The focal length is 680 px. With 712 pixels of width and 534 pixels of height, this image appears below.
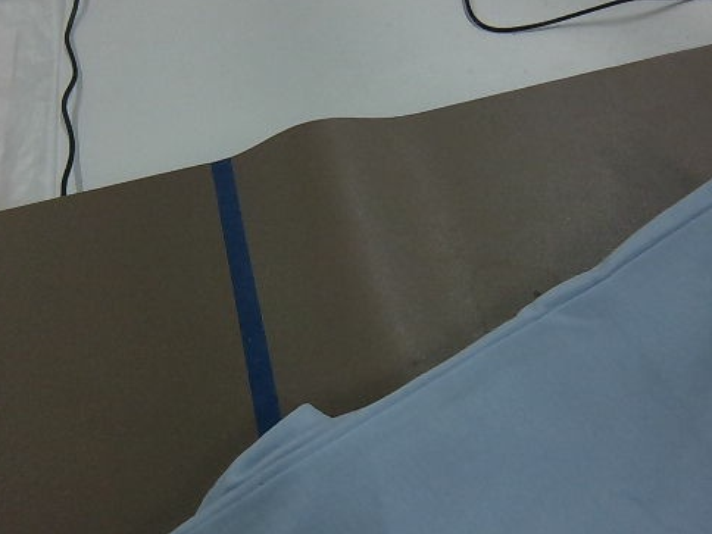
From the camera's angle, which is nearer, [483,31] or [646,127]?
[646,127]

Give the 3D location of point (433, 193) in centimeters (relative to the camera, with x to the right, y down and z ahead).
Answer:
(3.6, -3.5, 32.3)

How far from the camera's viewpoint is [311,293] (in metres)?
0.30

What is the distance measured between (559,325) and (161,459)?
0.17 meters

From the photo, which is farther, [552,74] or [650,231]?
[552,74]

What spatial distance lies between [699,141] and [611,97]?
48 millimetres

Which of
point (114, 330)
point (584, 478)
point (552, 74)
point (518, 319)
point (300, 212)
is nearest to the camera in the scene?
point (584, 478)

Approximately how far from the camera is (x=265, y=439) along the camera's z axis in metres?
0.25

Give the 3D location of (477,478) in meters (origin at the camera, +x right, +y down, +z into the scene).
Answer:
(0.044, 0.077, 0.245)

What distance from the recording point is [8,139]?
514mm

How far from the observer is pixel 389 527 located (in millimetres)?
236

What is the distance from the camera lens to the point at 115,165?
0.49 meters

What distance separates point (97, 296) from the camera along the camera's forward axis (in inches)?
12.07

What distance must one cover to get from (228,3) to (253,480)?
457 millimetres

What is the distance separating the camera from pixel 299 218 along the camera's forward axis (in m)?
0.32

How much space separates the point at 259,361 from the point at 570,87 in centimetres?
21.0

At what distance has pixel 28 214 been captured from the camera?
1.099ft

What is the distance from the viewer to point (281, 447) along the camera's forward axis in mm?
247

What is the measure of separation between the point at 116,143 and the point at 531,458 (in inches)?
15.12

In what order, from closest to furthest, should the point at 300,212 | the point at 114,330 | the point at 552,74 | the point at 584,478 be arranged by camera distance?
the point at 584,478 < the point at 114,330 < the point at 300,212 < the point at 552,74

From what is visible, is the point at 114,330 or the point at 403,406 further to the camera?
the point at 114,330

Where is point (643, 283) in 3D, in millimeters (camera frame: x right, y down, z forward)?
(117, 7, 277)
